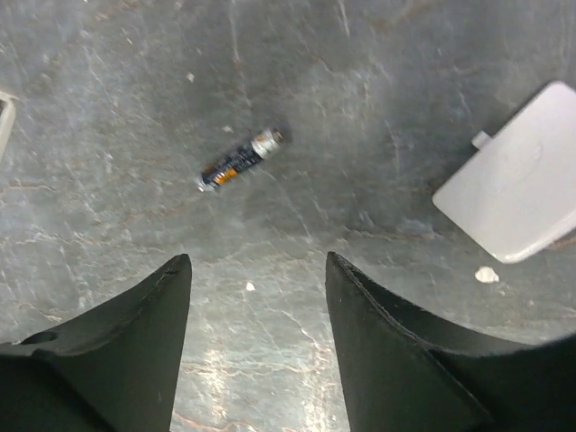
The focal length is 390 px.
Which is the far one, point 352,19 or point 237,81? point 237,81
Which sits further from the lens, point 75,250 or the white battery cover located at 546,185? point 75,250
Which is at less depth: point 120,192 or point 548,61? point 548,61
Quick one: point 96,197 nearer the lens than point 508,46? no
